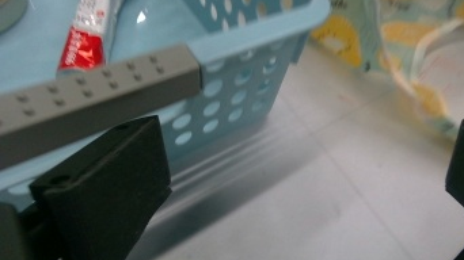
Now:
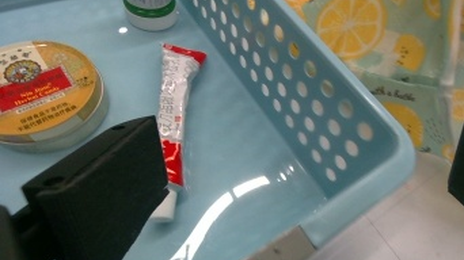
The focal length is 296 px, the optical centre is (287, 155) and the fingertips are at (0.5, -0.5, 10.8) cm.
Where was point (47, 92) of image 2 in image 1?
out of view
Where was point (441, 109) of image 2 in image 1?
[370, 11]
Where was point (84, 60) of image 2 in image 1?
out of view
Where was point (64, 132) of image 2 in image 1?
out of view
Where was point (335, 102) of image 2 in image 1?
out of view
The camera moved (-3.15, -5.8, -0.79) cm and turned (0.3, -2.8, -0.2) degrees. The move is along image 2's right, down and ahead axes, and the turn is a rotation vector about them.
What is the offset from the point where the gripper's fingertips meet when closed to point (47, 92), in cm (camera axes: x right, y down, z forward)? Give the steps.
In image 1: out of view, so can't triangulate
Estimated depth ~ 17.0 cm
Right of the camera ~ -14.0 cm
Down from the camera ~ -3.7 cm
Offset = (right, down, depth) - fingertips = (-14.0, -3.7, 17.0) - (0.5, -0.5, 10.8) = (-14.5, -3.2, 6.2) cm
Between the fingers? no
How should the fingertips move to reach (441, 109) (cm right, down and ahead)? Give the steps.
In image 1: (370, 11)
Lens distortion: small
Corrected for the turn = (370, 11) rotated by (-0.3, 2.8, 0.2) degrees = (386, 11)
Shift in y = 11 - 109 = -98 px
Pixels from centre = 11 - 155 = -144 px
Depth = (focal length * move down - pixels from centre * move ahead) / shift = (296 * (-5.8) - (-144) * (-0.79)) / (-98) = (-1716.8 - 113.76) / (-98) = -1830.56 / (-98) = 18.7 cm
Right of the camera = (x - centre x) * depth / focal length = (441 - 287) * 18.7 / 296 = 9.7 cm
Down from the camera = (y - centre y) * depth / focal length = (109 - 155) * 18.7 / 296 = -2.9 cm
Offset = (right, down, depth) - fingertips = (9.7, -2.9, 18.7) - (0.5, -0.5, 10.8) = (9.2, -2.4, 7.9) cm
Between the fingers? no
